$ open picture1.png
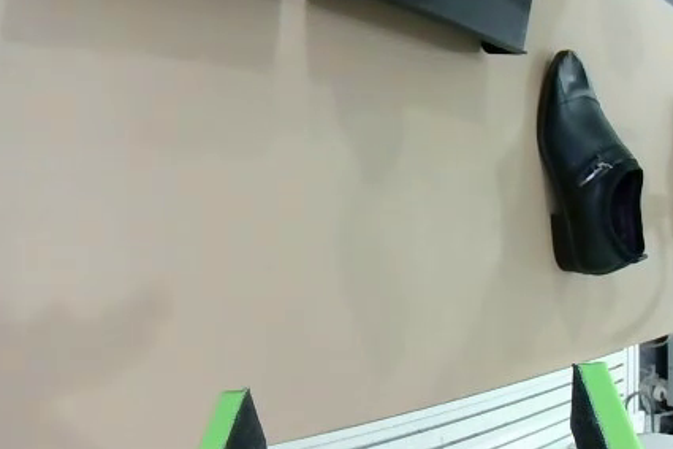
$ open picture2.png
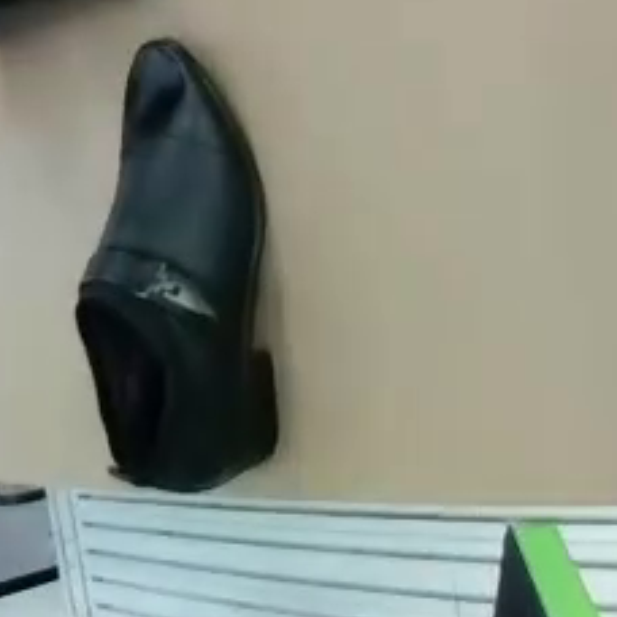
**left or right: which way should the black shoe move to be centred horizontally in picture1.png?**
left

